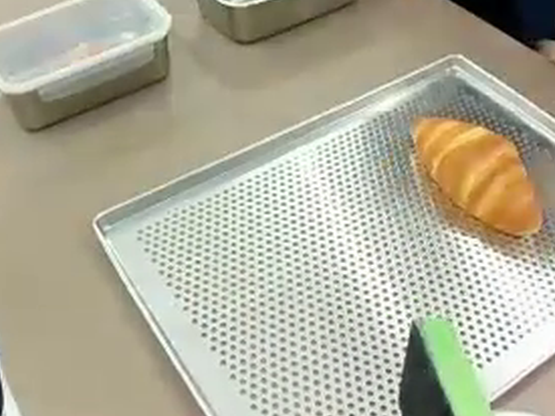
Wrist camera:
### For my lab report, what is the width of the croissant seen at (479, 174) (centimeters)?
7.2

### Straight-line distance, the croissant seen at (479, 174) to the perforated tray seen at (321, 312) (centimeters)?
16.5

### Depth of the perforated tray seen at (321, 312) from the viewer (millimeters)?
515

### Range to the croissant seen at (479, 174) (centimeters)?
54.4

